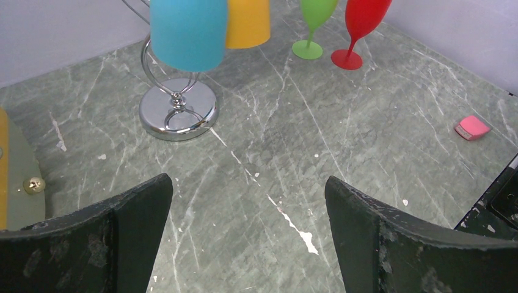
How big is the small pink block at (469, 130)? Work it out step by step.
Physical size ≈ 4.6 cm
Edge pixels: (463, 137), (480, 121)
Size in pixels = √((480 − 463)² + (137 − 121)²) = 23 px
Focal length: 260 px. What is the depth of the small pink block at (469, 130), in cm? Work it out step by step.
Depth = focal length × physical size / size in pixels = 260 × 4.6 / 23 = 52.0 cm
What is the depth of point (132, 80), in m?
0.544
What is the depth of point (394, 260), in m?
0.073
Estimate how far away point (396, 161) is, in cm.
46.6
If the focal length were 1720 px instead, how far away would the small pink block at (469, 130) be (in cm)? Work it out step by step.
Depth = focal length × physical size / size in pixels = 1720 × 4.6 / 23 = 344.0 cm
